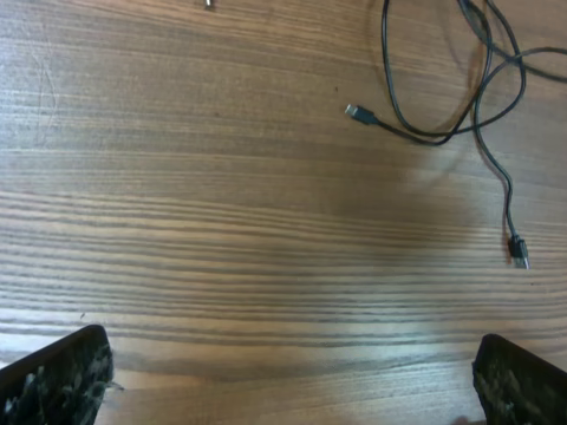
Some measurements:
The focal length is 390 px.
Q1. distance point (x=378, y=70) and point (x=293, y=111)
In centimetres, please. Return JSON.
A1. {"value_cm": 7.8}

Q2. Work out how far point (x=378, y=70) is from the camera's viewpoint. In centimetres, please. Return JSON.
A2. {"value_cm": 30.3}

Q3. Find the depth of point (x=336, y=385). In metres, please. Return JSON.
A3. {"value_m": 0.346}

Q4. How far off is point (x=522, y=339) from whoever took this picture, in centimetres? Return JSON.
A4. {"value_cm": 39.6}

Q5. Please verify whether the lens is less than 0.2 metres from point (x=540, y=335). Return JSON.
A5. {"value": false}

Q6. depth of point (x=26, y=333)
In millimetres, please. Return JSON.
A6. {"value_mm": 273}

